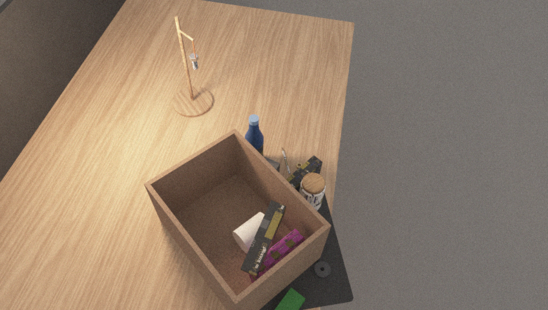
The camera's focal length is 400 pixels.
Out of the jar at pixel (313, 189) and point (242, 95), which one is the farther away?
point (242, 95)
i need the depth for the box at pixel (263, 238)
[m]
The camera is 1.04 metres from the box at pixel (263, 238).
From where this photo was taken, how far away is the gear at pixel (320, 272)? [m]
I'd estimate 1.15 metres.
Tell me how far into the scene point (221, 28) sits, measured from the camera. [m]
It's about 1.78 metres away.
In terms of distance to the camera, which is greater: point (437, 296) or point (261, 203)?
Point (437, 296) is further away.
